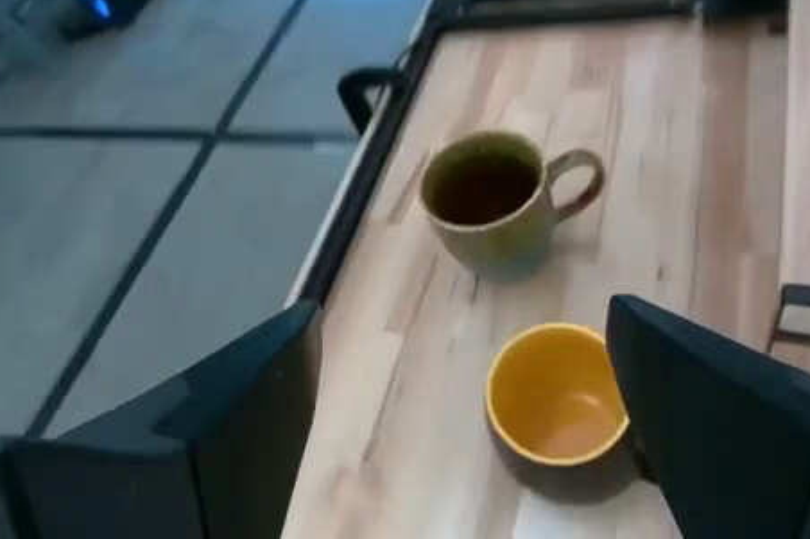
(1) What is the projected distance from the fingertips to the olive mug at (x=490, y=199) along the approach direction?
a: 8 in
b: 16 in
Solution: b
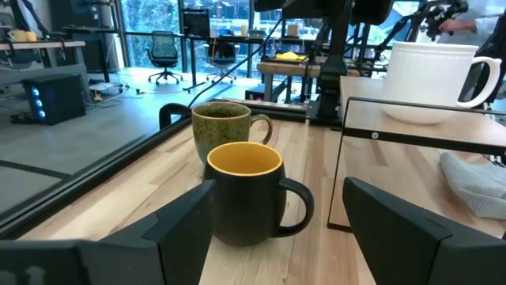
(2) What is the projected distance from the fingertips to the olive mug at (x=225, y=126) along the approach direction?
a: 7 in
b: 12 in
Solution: b
